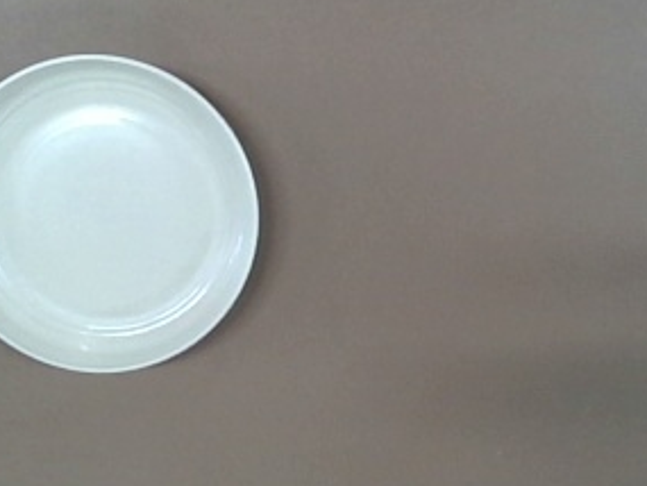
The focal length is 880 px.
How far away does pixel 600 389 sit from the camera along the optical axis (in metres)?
0.593

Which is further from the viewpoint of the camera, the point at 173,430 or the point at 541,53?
the point at 173,430

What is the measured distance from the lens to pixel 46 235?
22.05 inches

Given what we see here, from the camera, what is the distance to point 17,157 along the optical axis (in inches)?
21.61

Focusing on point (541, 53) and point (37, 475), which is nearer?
point (541, 53)

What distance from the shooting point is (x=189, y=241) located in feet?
1.846

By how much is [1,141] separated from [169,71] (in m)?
0.114

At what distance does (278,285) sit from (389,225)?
0.082 metres

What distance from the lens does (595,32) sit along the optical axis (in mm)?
549

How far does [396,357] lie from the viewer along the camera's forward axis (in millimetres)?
585

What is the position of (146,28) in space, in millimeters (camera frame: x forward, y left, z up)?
(541, 111, 134)

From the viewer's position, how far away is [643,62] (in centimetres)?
55.4

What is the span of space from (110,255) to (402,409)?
218mm

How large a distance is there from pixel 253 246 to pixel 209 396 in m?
0.113

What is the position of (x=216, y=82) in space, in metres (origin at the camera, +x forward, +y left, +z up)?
(0.549, 0.067, 0.101)

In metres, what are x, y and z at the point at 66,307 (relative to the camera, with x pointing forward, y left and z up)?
(0.569, 0.167, -0.042)

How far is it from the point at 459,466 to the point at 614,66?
28.1 cm

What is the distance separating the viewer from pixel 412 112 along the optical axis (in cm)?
55.6

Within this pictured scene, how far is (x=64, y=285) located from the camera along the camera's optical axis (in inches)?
22.30

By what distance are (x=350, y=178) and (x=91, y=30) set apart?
187 mm
